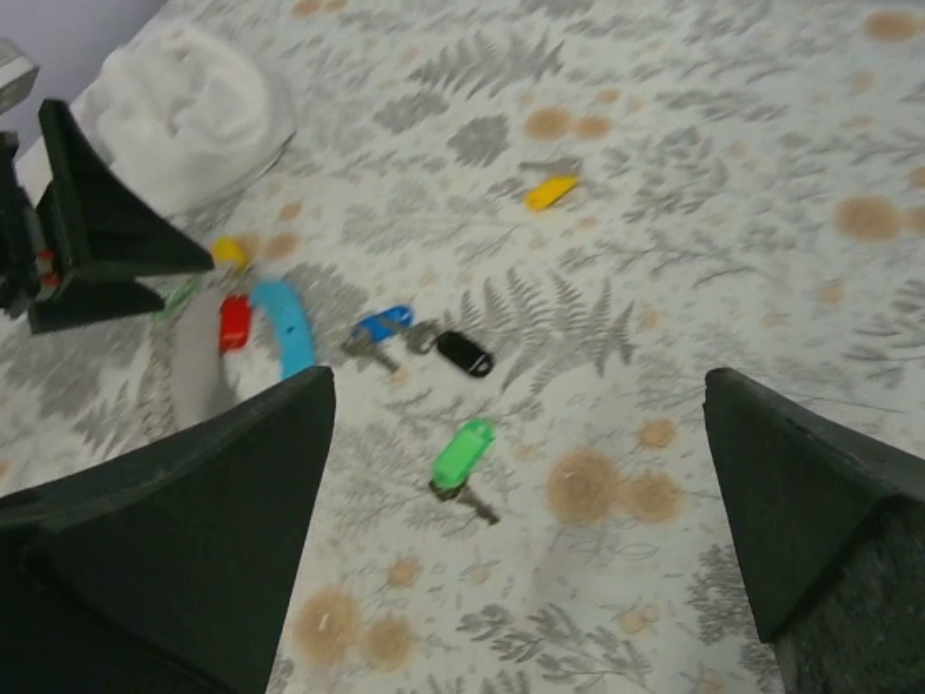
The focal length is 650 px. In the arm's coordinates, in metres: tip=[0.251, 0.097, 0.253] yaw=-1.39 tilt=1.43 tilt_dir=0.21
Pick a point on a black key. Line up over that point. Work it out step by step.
Black key: at (455, 345)
Going straight down, the gripper lands at: (638, 570)
Offset right in the picture: about -0.114 m
Offset up in the picture: about 0.152 m
Picture right, in the arm's axes = (cos(yaw), sin(yaw)) = (cos(-1.39), sin(-1.39)) = (0.180, -0.984)
Picture up, in the arm's axes = (-sin(yaw), cos(yaw)) = (0.984, 0.180)
Move = offset right * picture right + offset up * picture up = -0.114 * (0.180, -0.984) + 0.152 * (0.984, 0.180) = (0.129, 0.140) m
Target = tip + move = (0.251, 0.097) + (0.129, 0.140) = (0.380, 0.237) m
Length of the move = sqrt(0.129^2 + 0.140^2) = 0.190 m
Already lined up (within 0.02 m)? 0.190 >= 0.02, so no
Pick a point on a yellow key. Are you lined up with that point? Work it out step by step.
Yellow key: at (543, 195)
Going straight down, the gripper lands at: (638, 570)
Offset right in the picture: about -0.048 m
Offset up in the picture: about 0.276 m
Picture right, in the arm's axes = (cos(yaw), sin(yaw)) = (cos(-1.39), sin(-1.39)) = (0.180, -0.984)
Picture up, in the arm's axes = (-sin(yaw), cos(yaw)) = (0.984, 0.180)
Move = offset right * picture right + offset up * picture up = -0.048 * (0.180, -0.984) + 0.276 * (0.984, 0.180) = (0.263, 0.097) m
Target = tip + move = (0.251, 0.097) + (0.263, 0.097) = (0.514, 0.194) m
Length of the move = sqrt(0.263^2 + 0.097^2) = 0.280 m
Lined up (within 0.02 m)? 0.280 >= 0.02, so no
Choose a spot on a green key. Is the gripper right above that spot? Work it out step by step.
Green key: at (455, 465)
Going straight down, the gripper lands at: (638, 570)
Offset right in the picture: about -0.108 m
Offset up in the picture: about 0.065 m
Picture right, in the arm's axes = (cos(yaw), sin(yaw)) = (cos(-1.39), sin(-1.39)) = (0.180, -0.984)
Picture up, in the arm's axes = (-sin(yaw), cos(yaw)) = (0.984, 0.180)
Move = offset right * picture right + offset up * picture up = -0.108 * (0.180, -0.984) + 0.065 * (0.984, 0.180) = (0.045, 0.118) m
Target = tip + move = (0.251, 0.097) + (0.045, 0.118) = (0.296, 0.215) m
Length of the move = sqrt(0.045^2 + 0.118^2) = 0.126 m
Lined up (within 0.02 m)? 0.126 >= 0.02, so no
